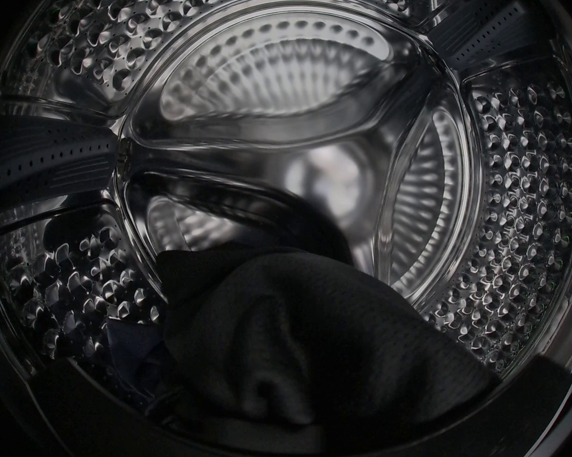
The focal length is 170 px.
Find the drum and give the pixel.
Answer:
(511, 202)

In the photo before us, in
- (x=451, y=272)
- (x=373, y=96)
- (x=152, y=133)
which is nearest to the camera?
(x=373, y=96)

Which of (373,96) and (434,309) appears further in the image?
(434,309)

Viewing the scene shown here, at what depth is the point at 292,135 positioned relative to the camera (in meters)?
0.133

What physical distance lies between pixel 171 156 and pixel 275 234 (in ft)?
0.442

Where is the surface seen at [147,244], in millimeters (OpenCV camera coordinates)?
(-171, 21, 179)

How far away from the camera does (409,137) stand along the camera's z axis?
0.134 metres

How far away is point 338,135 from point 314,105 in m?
0.035

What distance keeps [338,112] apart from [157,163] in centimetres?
18.9

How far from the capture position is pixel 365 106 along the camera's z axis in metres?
0.124

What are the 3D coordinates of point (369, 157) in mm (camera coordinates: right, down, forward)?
(75, -64, 137)

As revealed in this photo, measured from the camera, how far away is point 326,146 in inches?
5.26

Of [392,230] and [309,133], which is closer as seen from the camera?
[309,133]

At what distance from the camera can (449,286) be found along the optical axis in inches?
6.92

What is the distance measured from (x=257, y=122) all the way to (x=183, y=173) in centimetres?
8.9

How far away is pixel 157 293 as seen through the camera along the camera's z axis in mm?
191

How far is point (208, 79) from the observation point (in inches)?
5.17

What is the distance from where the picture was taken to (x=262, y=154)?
14.1cm
